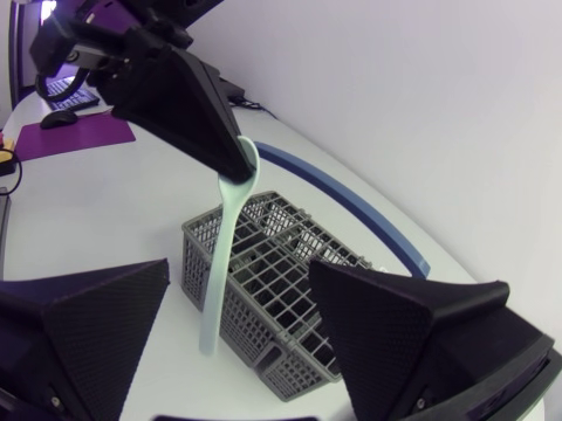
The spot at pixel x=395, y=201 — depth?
73.0 centimetres or so.
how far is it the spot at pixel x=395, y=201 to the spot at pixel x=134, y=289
Approximately 76.2 centimetres.
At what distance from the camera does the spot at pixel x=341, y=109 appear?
The camera is 78.8 centimetres from the spot at pixel x=341, y=109.
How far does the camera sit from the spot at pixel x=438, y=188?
About 61.9 centimetres from the camera.
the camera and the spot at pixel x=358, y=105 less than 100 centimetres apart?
yes
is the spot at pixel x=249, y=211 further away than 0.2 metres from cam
yes
